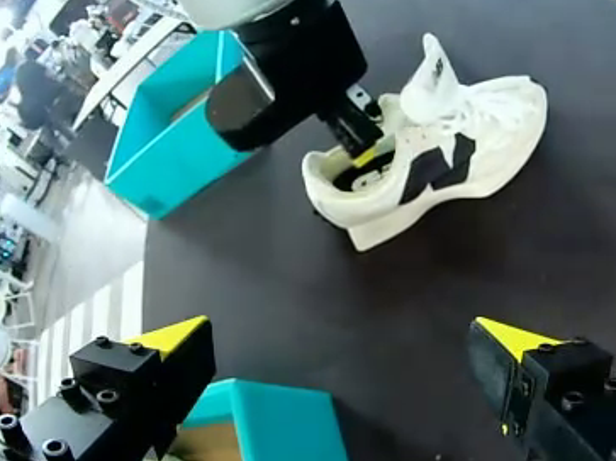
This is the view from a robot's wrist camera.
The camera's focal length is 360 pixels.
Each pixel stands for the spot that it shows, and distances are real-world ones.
The Euclidean distance from the spot at pixel (68, 2) to the spot at pixel (338, 99) measures 6971 millimeters.
Comparing the spot at pixel (114, 127) with the spot at pixel (248, 326), the nearer to the camera is the spot at pixel (248, 326).
Measured in 3D, the distance from the spot at pixel (420, 404) to the spot at pixel (545, 246) is 195 millimeters.
The estimated depth of the spot at pixel (484, 285) from the camera is 318 millimeters.
Seen from the camera, the spot at pixel (420, 404) lies at a depth of 303 millimeters.
Measured from the camera, the farther of the spot at pixel (68, 2) and the spot at pixel (545, 246) is the spot at pixel (68, 2).
